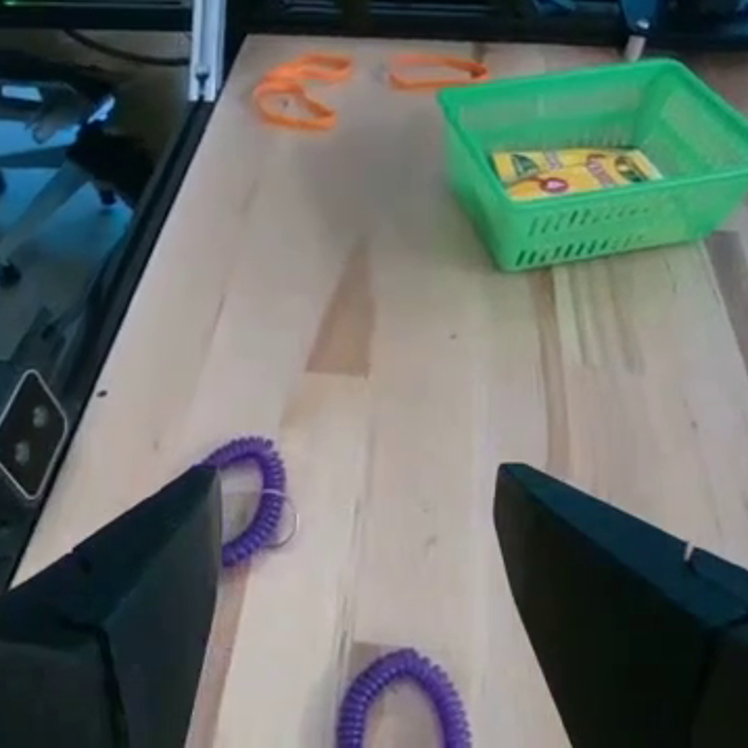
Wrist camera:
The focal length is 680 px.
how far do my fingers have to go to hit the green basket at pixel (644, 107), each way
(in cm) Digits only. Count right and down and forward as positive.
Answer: 19.7, -6.1, 35.3
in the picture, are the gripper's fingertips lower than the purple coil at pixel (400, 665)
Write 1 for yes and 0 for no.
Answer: 0
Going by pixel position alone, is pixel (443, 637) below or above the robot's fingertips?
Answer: below
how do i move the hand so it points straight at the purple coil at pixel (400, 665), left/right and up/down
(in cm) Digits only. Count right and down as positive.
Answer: 2.2, 12.8
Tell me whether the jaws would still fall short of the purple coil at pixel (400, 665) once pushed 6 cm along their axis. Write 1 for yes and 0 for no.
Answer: 1
